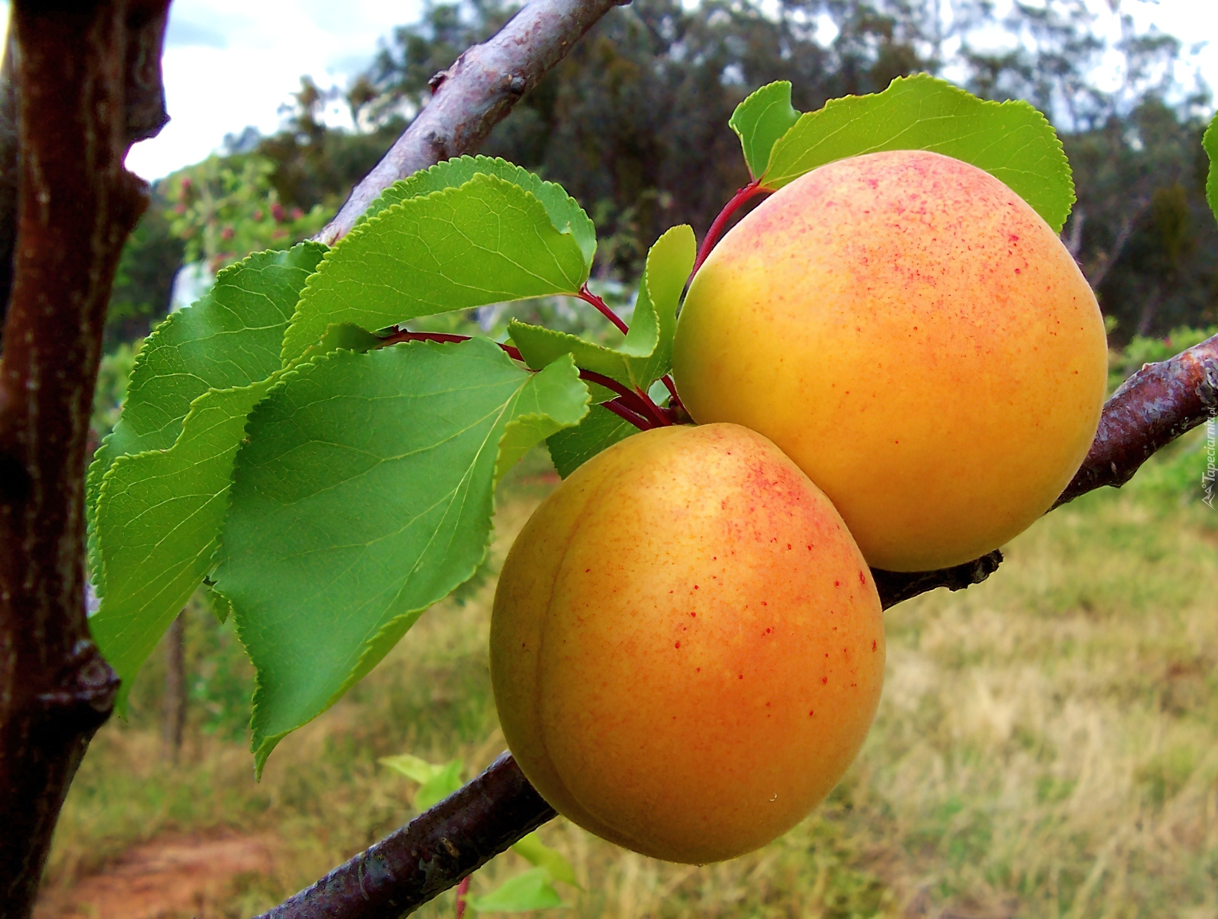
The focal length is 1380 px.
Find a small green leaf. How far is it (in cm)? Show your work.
Position in the image: (368, 507)
Edge pixels: (255, 755), (488, 342)
Apparent size = sqrt((488 - 255)**2 + (755 - 342)**2) = 474 px
True size ~ 5.1 cm
Depth = focal length * true size / apparent size = 1380 * 5.1 / 474 = 14.8 cm
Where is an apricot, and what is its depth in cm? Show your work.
Position in the image: (903, 352)
Edge pixels: (734, 228), (1071, 476)
Apparent size = sqrt((1071 - 734)**2 + (476 - 228)**2) = 418 px
True size ~ 5.1 cm
Depth = focal length * true size / apparent size = 1380 * 5.1 / 418 = 16.8 cm
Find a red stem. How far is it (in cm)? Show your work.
Position in the image: (608, 382)
Edge pixels: (381, 338), (671, 422)
Apparent size = sqrt((671 - 381)**2 + (422 - 338)**2) = 302 px
True size ~ 4.0 cm
Depth = focal length * true size / apparent size = 1380 * 4.0 / 302 = 18.3 cm
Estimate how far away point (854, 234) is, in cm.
16.8
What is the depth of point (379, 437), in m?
0.151
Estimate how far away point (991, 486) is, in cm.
16.7
